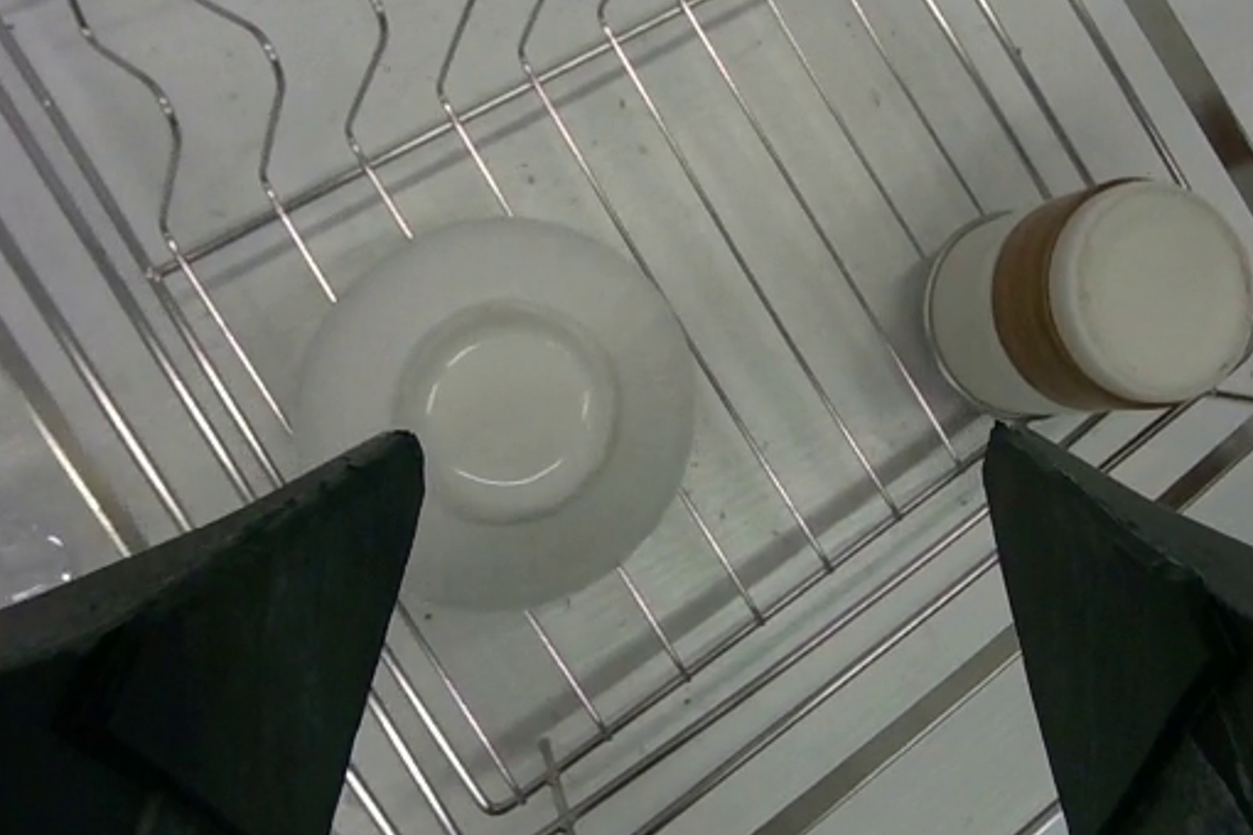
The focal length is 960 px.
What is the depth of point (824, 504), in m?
0.35
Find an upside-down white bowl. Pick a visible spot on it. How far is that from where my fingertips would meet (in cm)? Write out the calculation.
Where the fingertips would meet: at (716, 438), depth ≈ 14.8 cm
Upside-down white bowl: at (497, 416), depth ≈ 23.9 cm
Ahead = object depth - fingertip depth = 23.9 - 14.8 = 9.1 cm
Right of the fingertips ≈ -6.0 cm
Down from the fingertips ≈ 1.0 cm
Distance = sqrt(ahead^2 + right^2 + down^2) = sqrt(9.1^2 + (-6.0)^2 + 1.0^2) = 10.9 cm
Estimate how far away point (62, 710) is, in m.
0.07
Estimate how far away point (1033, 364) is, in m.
0.29
